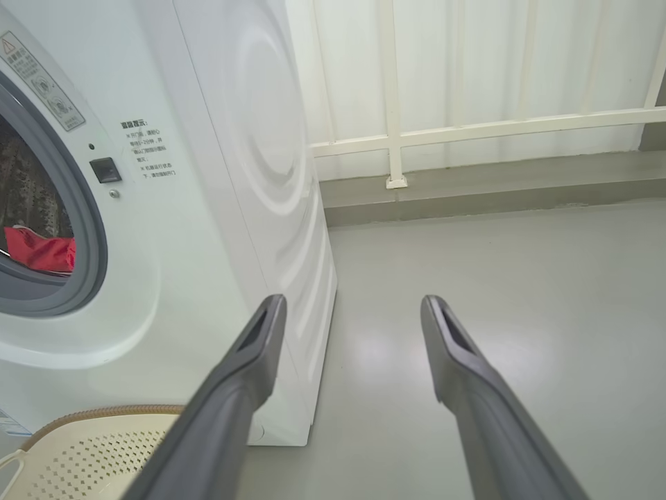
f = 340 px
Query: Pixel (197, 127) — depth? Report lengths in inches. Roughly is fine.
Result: It's about 11 in away.
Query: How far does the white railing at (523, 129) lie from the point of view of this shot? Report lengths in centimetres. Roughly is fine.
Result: Somewhere near 99 cm.
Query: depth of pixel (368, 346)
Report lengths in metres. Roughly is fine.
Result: The depth is 0.68 m.
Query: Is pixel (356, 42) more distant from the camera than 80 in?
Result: no
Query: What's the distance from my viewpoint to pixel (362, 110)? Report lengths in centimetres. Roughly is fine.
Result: I'd estimate 106 cm.
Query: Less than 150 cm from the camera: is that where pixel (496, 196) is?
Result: yes
